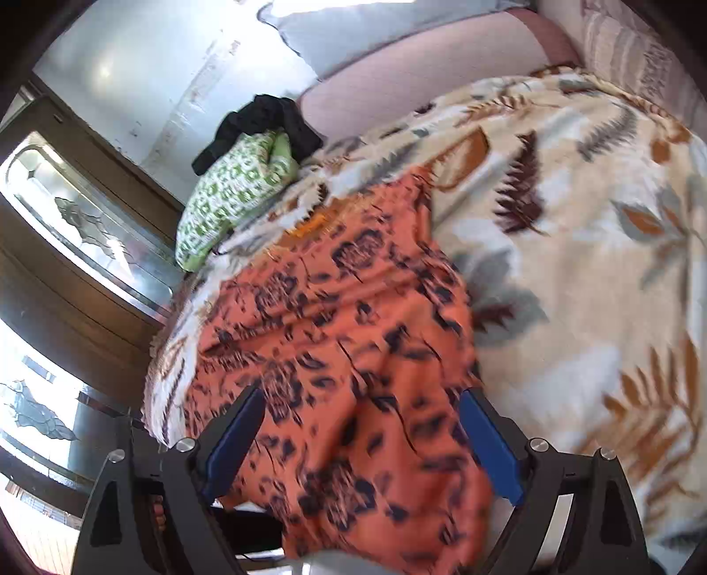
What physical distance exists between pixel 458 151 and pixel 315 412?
0.412m

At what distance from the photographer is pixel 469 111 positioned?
38.8 cm

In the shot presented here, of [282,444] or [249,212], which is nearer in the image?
[282,444]

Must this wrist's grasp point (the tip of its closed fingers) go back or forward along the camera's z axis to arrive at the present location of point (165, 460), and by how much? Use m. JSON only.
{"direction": "back", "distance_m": 0.072}

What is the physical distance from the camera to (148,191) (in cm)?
99.5

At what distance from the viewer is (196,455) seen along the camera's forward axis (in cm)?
6.4

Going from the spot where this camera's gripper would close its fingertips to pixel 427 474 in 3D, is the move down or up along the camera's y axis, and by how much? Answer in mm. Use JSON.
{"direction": "down", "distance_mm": 82}

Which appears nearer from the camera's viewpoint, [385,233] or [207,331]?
[385,233]

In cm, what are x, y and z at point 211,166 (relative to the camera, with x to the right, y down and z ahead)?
(-46.3, -45.9, 67.7)

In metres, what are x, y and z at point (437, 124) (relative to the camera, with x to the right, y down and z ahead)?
(0.156, -0.367, 0.424)

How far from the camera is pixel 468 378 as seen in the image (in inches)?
6.97

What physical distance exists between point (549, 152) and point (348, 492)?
1.456ft

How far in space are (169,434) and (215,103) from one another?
1172 mm

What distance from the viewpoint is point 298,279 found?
1.099ft

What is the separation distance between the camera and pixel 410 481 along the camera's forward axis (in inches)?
6.63

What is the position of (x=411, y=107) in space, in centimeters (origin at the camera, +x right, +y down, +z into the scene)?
(12.2, -46.7, 48.4)

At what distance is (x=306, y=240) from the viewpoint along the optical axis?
44.4cm

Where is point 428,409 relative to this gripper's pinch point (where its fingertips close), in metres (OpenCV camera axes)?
(0.052, 0.037, 0.062)

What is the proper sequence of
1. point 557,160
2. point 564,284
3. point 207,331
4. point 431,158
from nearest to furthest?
point 564,284 → point 557,160 → point 431,158 → point 207,331

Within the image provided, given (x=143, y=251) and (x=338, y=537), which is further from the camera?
(x=143, y=251)

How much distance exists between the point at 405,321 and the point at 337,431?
0.109 meters

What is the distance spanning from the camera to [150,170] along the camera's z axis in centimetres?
97.6

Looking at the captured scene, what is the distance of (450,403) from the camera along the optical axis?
186mm

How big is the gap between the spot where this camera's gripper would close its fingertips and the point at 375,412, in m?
0.091

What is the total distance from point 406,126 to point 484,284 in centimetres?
45.9

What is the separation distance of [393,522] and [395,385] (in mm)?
112

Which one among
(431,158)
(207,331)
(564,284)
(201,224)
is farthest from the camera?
(201,224)
